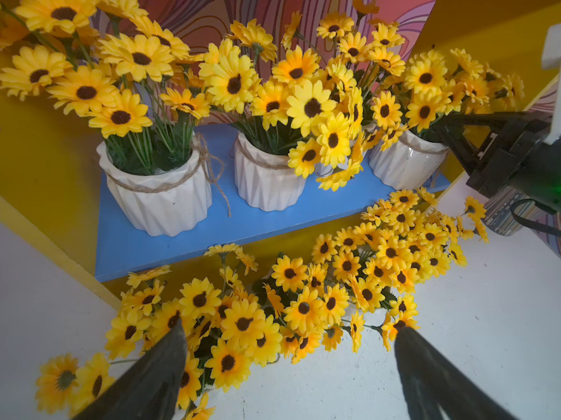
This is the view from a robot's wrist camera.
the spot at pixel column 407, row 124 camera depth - 262mm
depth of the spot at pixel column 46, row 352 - 303mm
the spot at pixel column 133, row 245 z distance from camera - 245mm
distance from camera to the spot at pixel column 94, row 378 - 177mm
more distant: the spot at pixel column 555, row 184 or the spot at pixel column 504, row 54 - The spot at pixel column 504, row 54
